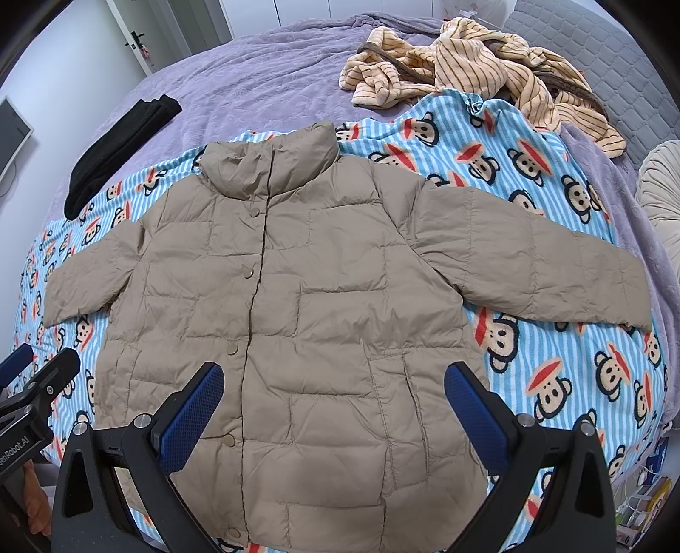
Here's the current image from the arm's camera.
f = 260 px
Which one is deeper in the image, the spot at pixel 160,304 or the spot at pixel 206,91? Answer: The spot at pixel 206,91 sits farther back.
The spot at pixel 406,470 — depth? Answer: I'd say 20.8 centimeters.
Which one is farther, camera-wise: the spot at pixel 172,235 or the spot at pixel 276,386? Answer: The spot at pixel 172,235 is more distant.
Where along the depth axis is the spot at pixel 412,249, counting from the camera? Answer: It's 29.7 centimeters away.
distance camera the spot at pixel 435,283 Answer: Somewhere near 27.5 centimeters.
